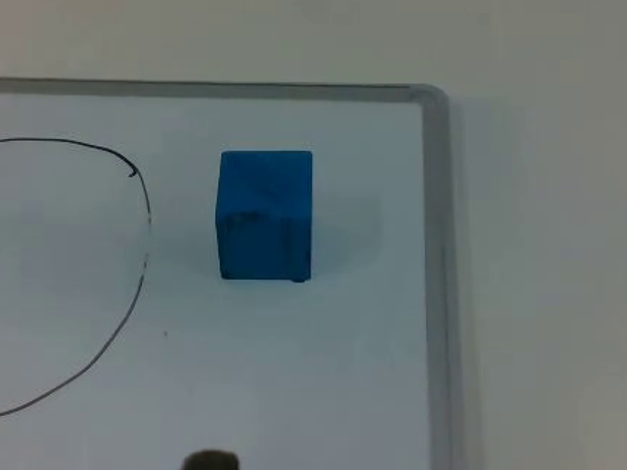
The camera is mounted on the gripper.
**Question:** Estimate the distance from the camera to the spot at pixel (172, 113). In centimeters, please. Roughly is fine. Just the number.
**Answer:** 58

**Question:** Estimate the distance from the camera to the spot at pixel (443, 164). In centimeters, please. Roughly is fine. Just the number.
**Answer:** 55

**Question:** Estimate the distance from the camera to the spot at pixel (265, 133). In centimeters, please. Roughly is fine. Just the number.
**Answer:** 57

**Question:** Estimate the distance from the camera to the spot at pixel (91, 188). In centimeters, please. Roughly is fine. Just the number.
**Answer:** 53

